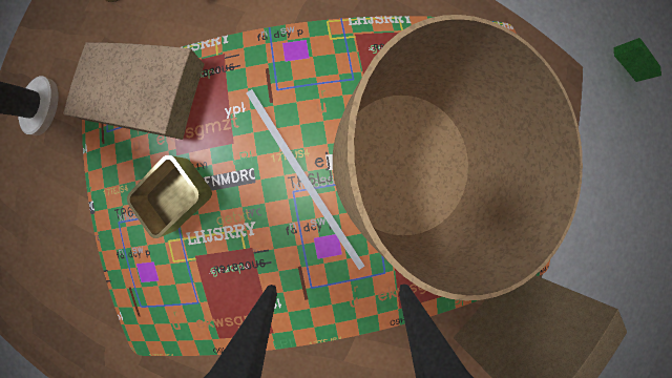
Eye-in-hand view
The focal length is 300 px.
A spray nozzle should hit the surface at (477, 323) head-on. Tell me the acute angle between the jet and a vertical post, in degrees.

90

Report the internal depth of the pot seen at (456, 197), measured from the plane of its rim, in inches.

6.7

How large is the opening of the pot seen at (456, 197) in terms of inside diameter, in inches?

7.3

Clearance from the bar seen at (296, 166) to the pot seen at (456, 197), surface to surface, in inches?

0.7

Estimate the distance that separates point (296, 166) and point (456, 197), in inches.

7.7

